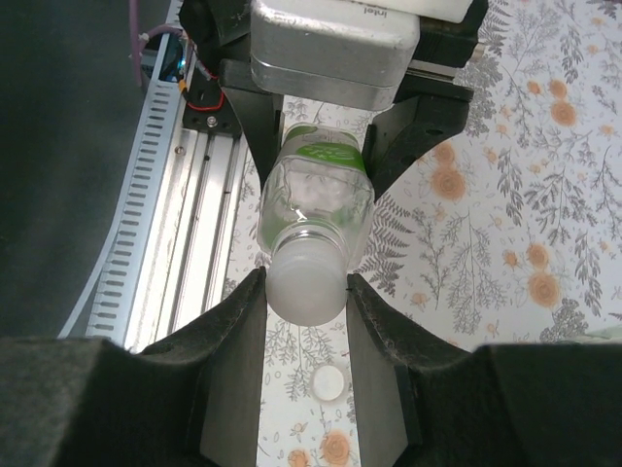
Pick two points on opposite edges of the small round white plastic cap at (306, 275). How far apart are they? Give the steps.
Real size ≈ 3.4 cm
Endpoints: (306, 237), (306, 326)
Size in pixels = 326 − 237 = 89 px
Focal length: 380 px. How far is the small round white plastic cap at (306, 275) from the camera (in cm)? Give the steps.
Depth = focal length × real size ÷ size in pixels = 380 × 3.4 ÷ 89 = 14.5 cm
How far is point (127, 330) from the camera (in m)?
0.389
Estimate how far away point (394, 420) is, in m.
0.063
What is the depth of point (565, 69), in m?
0.563
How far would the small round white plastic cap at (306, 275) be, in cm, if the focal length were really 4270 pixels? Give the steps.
Depth = focal length × real size ÷ size in pixels = 4270 × 3.4 ÷ 89 = 163.1 cm
